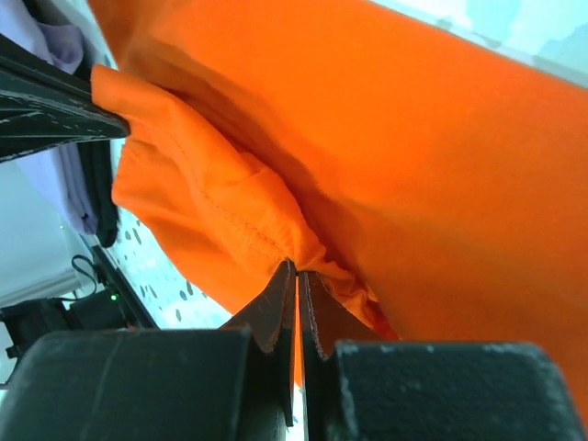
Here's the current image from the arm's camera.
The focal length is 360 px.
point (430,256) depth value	0.13 m
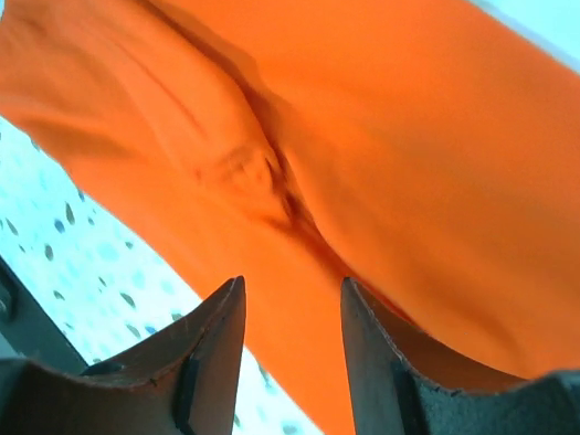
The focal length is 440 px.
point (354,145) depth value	0.18 m
